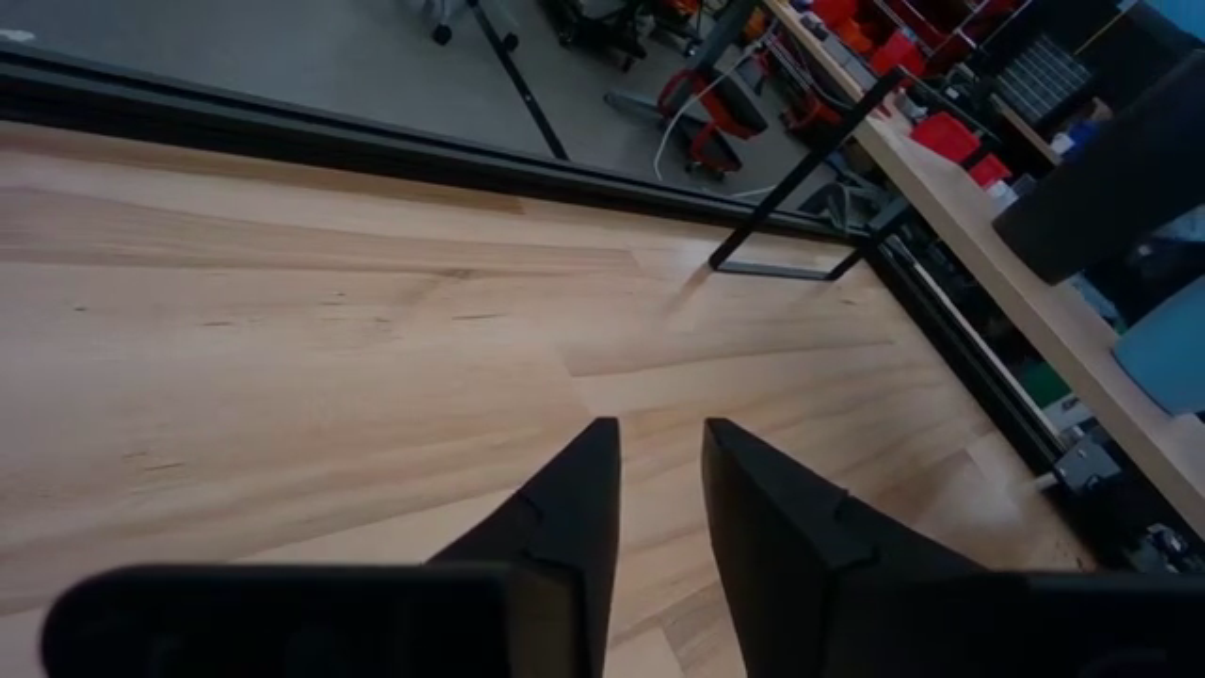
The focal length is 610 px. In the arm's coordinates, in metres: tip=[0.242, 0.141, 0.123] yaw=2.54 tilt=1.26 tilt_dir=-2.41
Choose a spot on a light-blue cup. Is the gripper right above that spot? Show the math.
Light-blue cup: at (1160, 347)
Going straight down, the gripper lands at: (384, 677)
Offset right in the picture ≈ 0.342 m
Offset up in the picture ≈ 0.190 m
Picture right, in the arm's axes = (cos(yaw), sin(yaw)) = (cos(2.54), sin(2.54)) = (-0.824, 0.566)
Picture up, in the arm's axes = (-sin(yaw), cos(yaw)) = (-0.566, -0.824)
Move = offset right × picture right + offset up × picture up = 0.342 × (-0.824, 0.566) + 0.190 × (-0.566, -0.824) = (-0.389, 0.037) m
Target = tip + move = (0.242, 0.141) + (-0.389, 0.037) = (-0.147, 0.178) m
Length of the move = √((-0.389)² + 0.037²) = 0.391 m
Lined up (within 0.02 m)? 0.391 ≥ 0.02, so no
